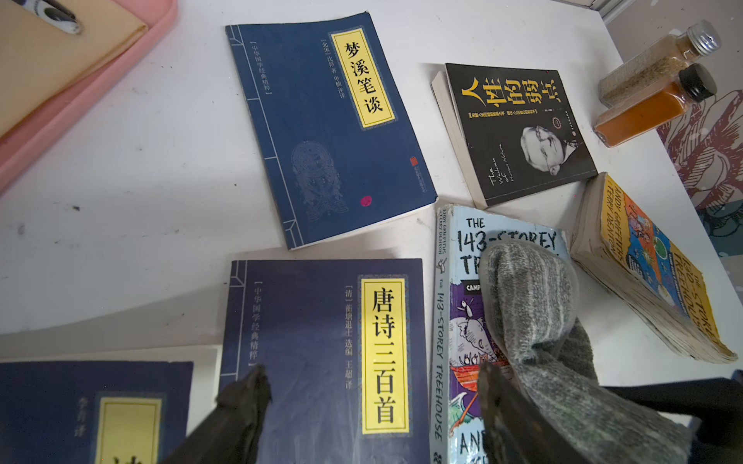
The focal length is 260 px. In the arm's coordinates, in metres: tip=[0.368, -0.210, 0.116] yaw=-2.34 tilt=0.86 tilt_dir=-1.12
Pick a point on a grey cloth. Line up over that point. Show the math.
Grey cloth: pixel (530, 306)
Going straight down, the gripper lands at: (324, 350)
Offset right in the image ≈ 0.151 m
Offset up in the image ≈ 0.027 m
Image right, in the arm's axes = (cos(yaw), sin(yaw)) = (cos(-2.34), sin(-2.34)) = (-0.696, -0.718)
Image up, in the arm's axes = (-sin(yaw), cos(yaw)) = (0.718, -0.696)
Move = offset right × image right + offset up × image up = 0.151 × (-0.696, -0.718) + 0.027 × (0.718, -0.696) = (-0.086, -0.127) m
Target = tip + move = (0.368, -0.210) + (-0.086, -0.127) = (0.282, -0.337) m
Distance to move = √((-0.086)² + (-0.127)²) = 0.153 m
Lined up already (within 0.02 m)? 0.153 ≥ 0.02, so no
